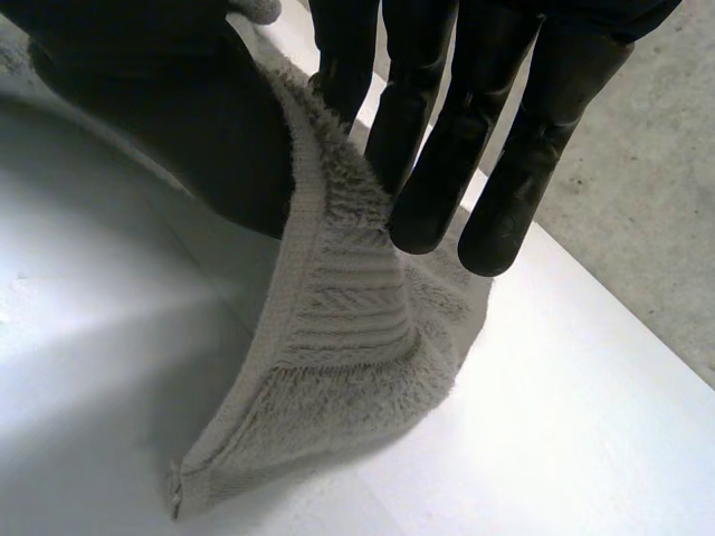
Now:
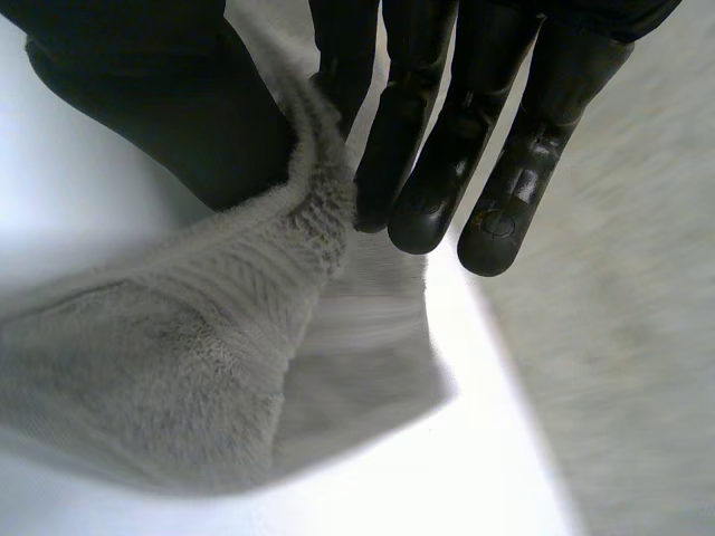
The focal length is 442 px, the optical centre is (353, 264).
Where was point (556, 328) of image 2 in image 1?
[678, 255]
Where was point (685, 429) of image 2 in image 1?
out of view
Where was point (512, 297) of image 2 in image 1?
[617, 243]
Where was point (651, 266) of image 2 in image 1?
out of view
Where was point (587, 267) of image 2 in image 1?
[683, 184]
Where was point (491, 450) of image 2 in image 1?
[673, 393]
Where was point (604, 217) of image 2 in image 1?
[681, 130]
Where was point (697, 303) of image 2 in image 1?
out of view
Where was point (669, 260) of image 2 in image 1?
out of view
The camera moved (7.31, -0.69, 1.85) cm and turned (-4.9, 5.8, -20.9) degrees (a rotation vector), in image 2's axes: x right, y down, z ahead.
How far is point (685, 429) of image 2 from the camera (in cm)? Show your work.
In image 1: out of view, so can't triangulate
Depth by eye: about 50.5 cm
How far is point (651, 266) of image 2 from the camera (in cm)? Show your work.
In image 1: out of view, so can't triangulate
Depth by eye: about 51.0 cm
